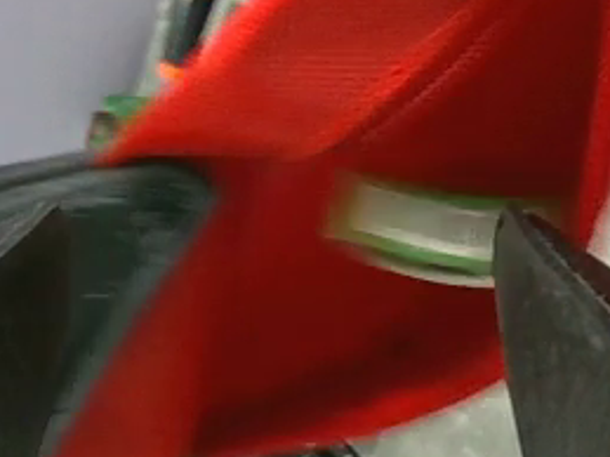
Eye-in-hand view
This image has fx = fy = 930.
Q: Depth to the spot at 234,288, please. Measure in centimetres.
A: 18.7 centimetres
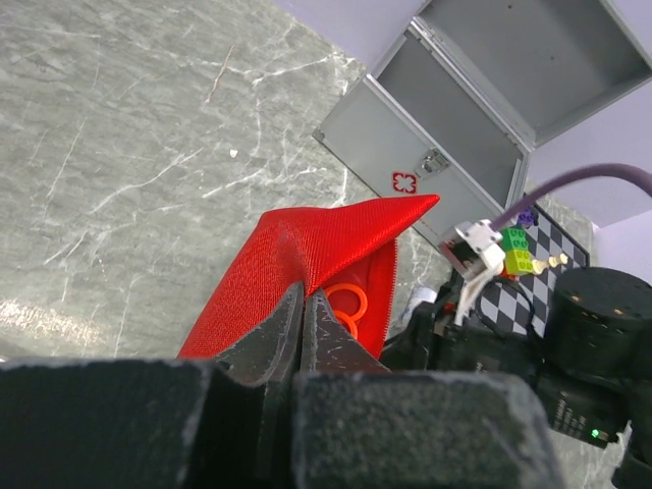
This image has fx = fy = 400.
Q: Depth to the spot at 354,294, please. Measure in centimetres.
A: 22.2 centimetres
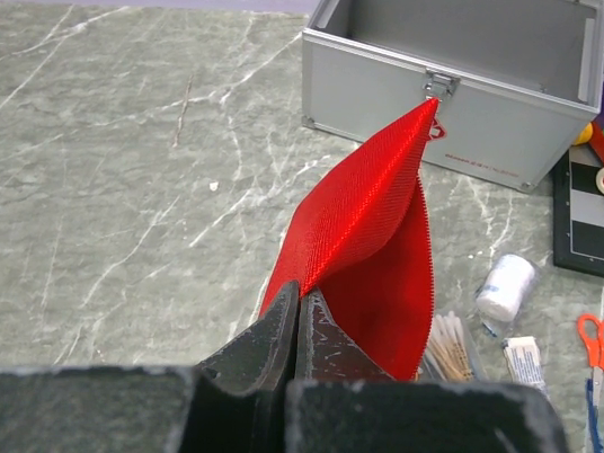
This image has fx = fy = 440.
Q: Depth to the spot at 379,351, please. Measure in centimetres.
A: 16.9 centimetres
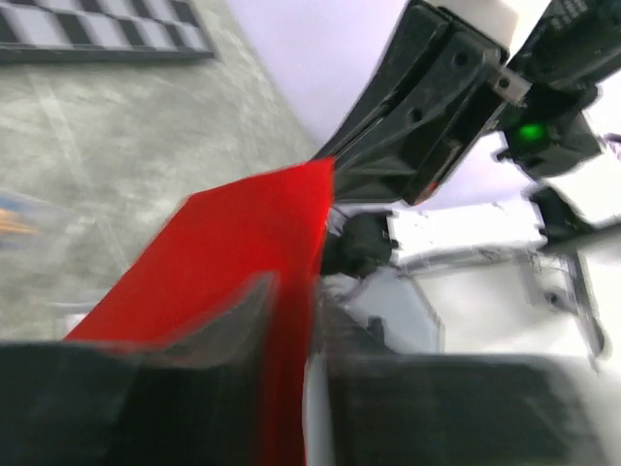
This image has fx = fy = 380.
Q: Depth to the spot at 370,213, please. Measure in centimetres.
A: 52.9 centimetres
